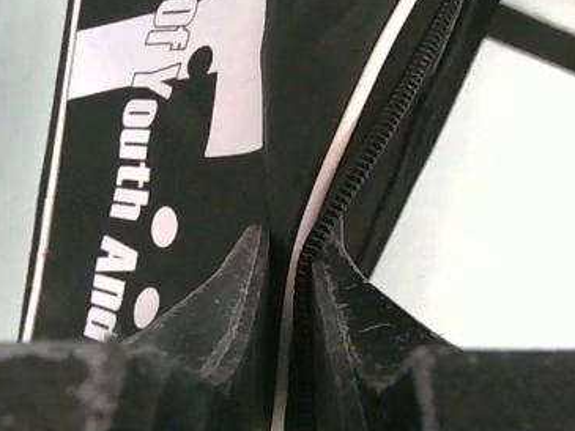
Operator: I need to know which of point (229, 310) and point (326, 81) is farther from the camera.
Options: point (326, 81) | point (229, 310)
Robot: point (326, 81)
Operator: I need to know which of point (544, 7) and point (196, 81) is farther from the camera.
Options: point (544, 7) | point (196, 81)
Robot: point (544, 7)
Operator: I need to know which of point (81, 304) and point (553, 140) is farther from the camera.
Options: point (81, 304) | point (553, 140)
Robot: point (553, 140)
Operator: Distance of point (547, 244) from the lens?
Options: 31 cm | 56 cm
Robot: 31 cm
